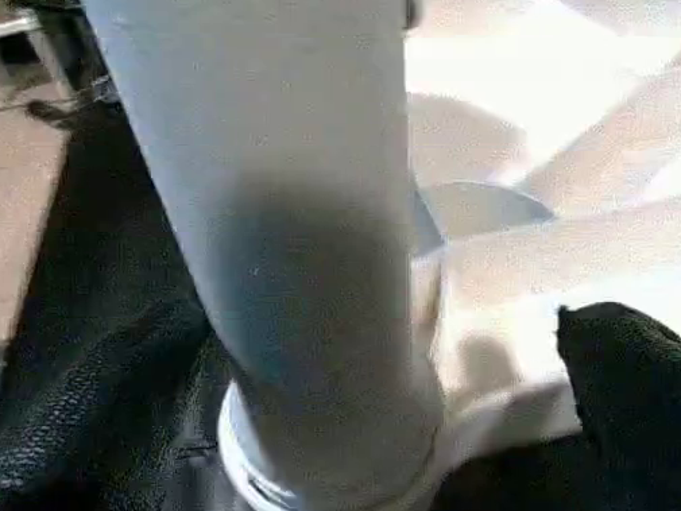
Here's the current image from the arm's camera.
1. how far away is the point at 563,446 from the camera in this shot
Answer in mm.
176 mm
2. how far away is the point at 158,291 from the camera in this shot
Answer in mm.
233 mm
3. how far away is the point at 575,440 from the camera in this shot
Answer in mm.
176 mm
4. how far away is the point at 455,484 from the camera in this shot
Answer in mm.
168 mm
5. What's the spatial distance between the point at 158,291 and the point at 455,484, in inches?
5.8 in
